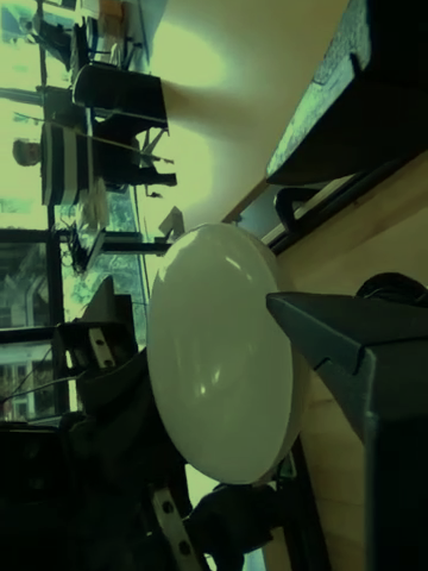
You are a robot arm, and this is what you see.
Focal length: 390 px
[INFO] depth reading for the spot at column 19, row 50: 346.6cm
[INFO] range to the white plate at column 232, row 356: 12.9cm
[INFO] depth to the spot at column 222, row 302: 13.0cm
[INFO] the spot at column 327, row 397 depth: 53.2cm
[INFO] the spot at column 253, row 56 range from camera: 68.6cm
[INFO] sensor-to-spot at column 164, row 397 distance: 15.2cm
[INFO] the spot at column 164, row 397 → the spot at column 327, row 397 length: 43.3cm
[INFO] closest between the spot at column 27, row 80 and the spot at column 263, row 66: the spot at column 263, row 66
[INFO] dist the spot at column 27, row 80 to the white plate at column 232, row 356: 419.6cm
